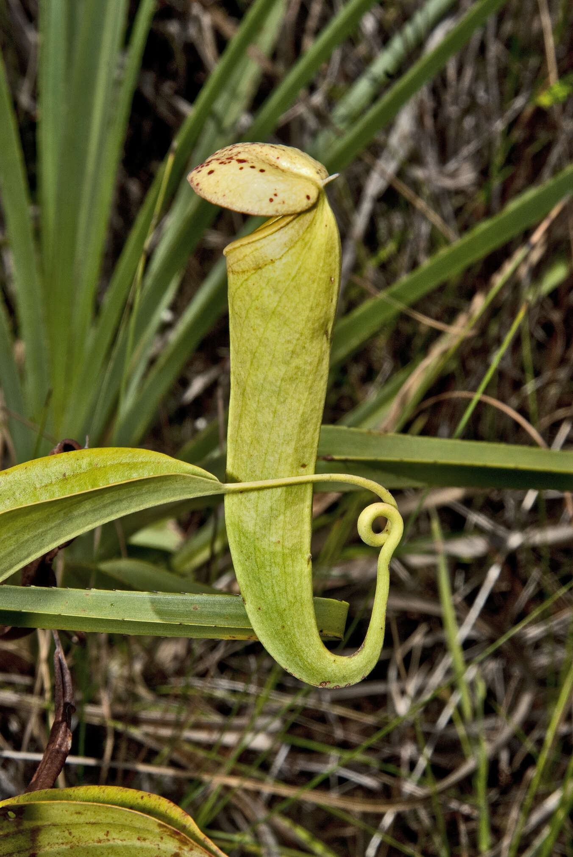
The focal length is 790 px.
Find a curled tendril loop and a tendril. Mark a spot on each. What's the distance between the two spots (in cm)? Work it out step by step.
Curled tendril loop: pixel (387, 531), depth ≈ 23.0 cm
Tendril: pixel (365, 514), depth ≈ 22.0 cm
Difference across the image ≈ 0.9 cm
Depth difference = 23.0 − 22.0 = 1.0 cm
Total distance = √(difference across the image² + depth difference²) = √(0.9² + 1.0²) = 1.3 cm
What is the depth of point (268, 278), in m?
0.216
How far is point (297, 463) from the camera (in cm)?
22.5
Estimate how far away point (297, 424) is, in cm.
22.2
